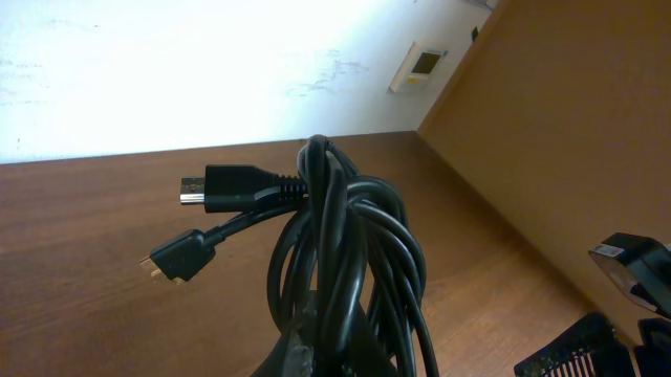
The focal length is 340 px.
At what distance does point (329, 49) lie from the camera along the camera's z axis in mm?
635

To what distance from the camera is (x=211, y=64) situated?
1.717ft

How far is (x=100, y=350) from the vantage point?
1.152 ft

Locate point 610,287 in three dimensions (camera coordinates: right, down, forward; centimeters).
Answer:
(61.4, 22.0, 75.3)

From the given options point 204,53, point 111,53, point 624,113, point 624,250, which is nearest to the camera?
point 624,250

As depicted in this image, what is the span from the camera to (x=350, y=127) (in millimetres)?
854

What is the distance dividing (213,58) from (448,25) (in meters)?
0.548

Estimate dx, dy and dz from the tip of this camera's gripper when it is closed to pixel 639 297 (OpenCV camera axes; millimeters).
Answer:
(190, 34, 115)

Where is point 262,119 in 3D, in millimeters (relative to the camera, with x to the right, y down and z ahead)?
(-144, -136, 667)

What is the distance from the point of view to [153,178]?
53.5 cm

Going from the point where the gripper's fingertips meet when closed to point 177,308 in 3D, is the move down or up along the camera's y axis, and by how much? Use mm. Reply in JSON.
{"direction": "down", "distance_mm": 112}

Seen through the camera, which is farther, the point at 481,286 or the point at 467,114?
the point at 467,114

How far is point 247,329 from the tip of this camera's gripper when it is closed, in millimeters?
376

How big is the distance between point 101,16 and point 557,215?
951 mm

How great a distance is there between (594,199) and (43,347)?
3.197ft

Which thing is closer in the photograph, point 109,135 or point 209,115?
point 109,135

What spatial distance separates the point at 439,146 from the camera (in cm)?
102.3

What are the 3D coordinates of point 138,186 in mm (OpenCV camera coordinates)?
(-299, -3, 513)

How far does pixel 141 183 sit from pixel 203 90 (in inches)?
6.95

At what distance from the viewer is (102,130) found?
0.500 meters

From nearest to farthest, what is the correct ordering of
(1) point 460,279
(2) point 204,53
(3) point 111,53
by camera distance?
(3) point 111,53 < (2) point 204,53 < (1) point 460,279

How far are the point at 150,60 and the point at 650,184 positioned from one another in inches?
36.78

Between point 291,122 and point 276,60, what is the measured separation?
0.156 meters

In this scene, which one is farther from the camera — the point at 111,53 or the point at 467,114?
the point at 467,114

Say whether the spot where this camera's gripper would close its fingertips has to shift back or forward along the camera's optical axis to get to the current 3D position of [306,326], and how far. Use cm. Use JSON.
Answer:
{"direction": "back", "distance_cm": 2.4}

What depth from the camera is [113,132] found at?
1.680 ft

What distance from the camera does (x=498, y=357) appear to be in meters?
0.549
